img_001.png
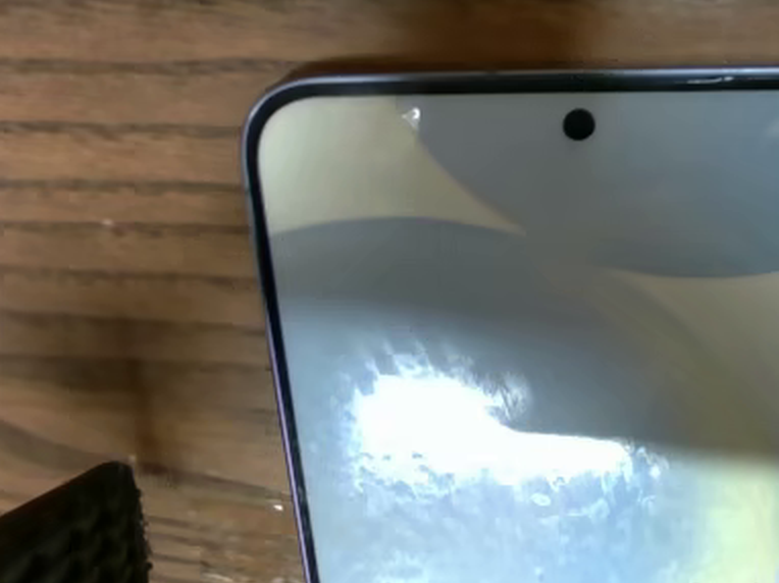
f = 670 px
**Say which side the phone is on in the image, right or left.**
Right.

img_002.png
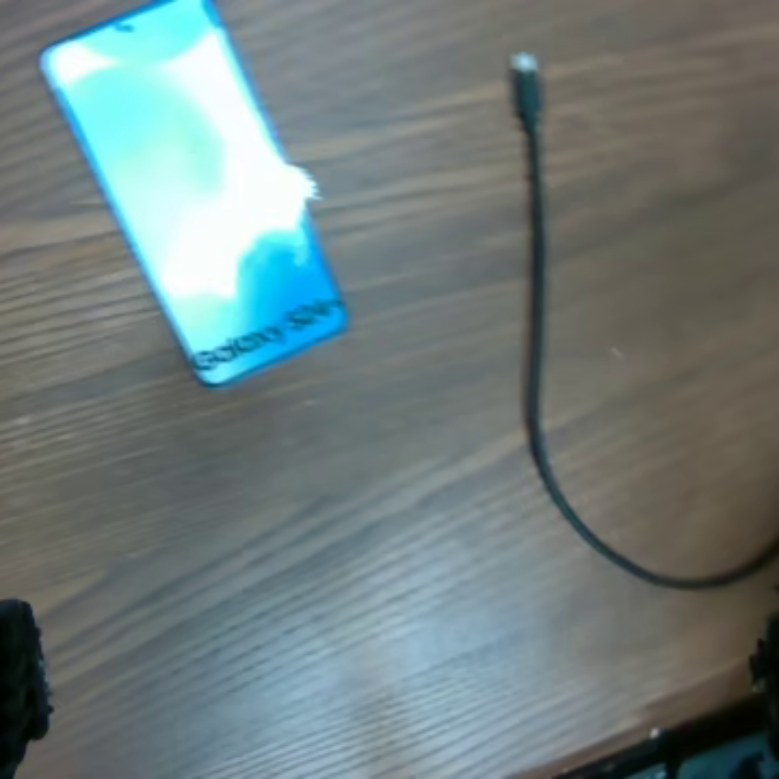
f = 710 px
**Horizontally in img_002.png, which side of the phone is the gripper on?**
Right.

